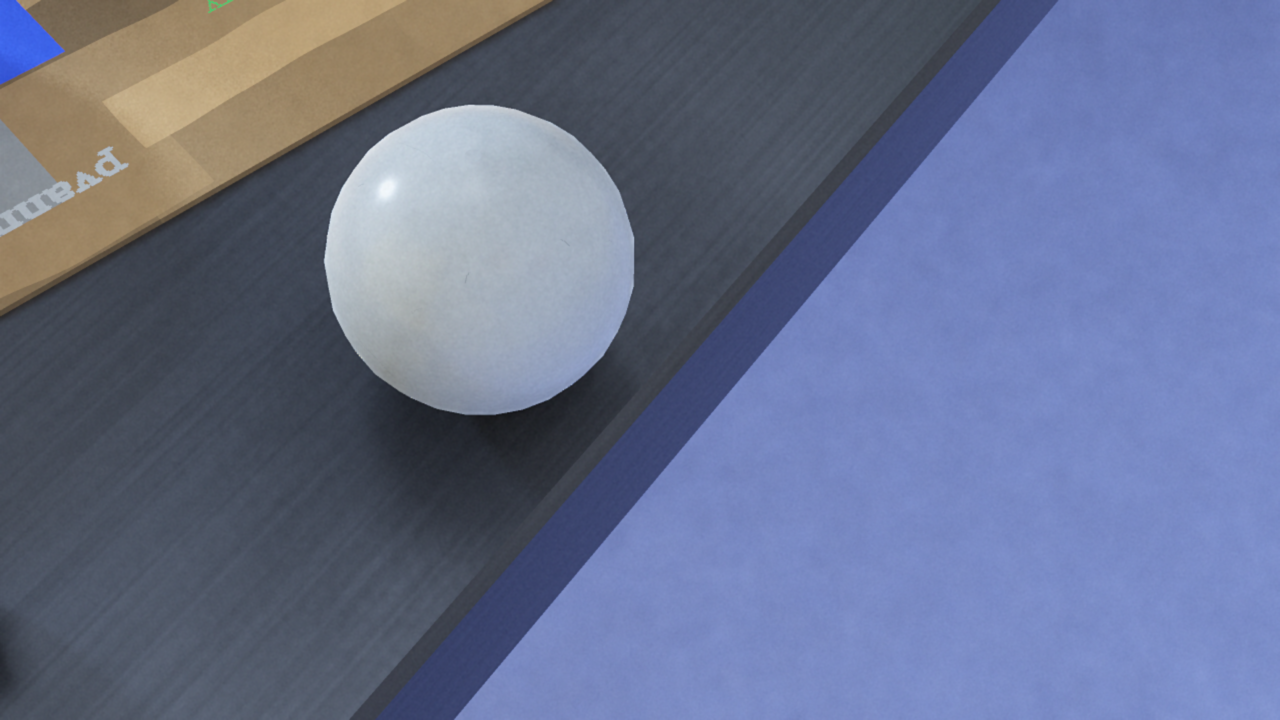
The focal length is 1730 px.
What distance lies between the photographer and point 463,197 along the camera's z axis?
0.725ft

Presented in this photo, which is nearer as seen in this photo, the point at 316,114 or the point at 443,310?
the point at 443,310

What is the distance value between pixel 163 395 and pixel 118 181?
1.67 inches

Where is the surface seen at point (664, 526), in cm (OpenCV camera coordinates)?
(1.6, 10.6, 110.5)

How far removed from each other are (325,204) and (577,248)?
0.066 meters

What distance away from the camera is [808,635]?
3.486 feet

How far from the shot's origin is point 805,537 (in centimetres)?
110.3

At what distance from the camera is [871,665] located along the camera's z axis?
105.2cm

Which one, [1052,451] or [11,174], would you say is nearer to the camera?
[11,174]

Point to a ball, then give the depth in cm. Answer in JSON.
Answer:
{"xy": [480, 259], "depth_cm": 22.0}

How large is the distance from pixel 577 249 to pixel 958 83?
0.379 feet

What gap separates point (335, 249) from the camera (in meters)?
0.231

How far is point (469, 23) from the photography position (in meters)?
0.298

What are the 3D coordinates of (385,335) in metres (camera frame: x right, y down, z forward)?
(-0.033, -0.003, 0.227)

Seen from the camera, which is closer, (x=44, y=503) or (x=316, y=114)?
(x=44, y=503)

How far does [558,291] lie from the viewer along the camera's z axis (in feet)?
0.735

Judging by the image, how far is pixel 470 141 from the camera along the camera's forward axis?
22.6 cm

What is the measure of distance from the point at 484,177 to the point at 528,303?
0.67 inches
